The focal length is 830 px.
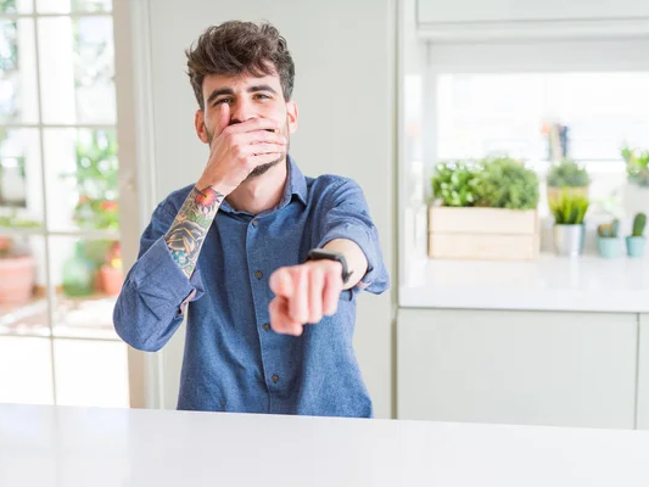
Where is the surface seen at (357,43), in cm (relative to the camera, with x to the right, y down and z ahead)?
(9, -55, 228)

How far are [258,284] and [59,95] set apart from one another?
1498 mm

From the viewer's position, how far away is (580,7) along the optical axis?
2424mm

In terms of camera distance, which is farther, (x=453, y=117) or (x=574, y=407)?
(x=453, y=117)

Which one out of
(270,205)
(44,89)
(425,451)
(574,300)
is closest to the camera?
(425,451)

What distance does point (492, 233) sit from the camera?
2.69m

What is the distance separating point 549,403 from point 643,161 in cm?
105

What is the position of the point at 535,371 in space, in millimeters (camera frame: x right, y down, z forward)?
(582, 355, 2302)

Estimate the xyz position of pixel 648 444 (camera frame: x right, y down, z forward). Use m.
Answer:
(0.46, 0.28, 1.17)

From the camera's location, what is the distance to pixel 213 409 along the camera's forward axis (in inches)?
59.9

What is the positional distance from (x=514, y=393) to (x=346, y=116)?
35.6 inches

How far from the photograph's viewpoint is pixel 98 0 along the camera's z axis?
2.59 meters

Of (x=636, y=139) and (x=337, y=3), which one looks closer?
(x=337, y=3)

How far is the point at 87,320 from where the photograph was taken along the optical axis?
281 centimetres

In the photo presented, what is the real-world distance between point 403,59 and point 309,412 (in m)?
1.14

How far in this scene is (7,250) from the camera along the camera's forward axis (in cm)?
283

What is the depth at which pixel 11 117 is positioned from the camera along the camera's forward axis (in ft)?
9.03

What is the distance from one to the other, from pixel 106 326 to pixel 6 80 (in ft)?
2.86

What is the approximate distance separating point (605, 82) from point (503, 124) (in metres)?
0.38

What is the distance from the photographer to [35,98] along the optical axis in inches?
107

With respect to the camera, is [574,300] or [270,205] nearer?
[270,205]

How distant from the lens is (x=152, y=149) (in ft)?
7.93

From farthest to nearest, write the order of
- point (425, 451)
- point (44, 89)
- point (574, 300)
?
point (44, 89), point (574, 300), point (425, 451)
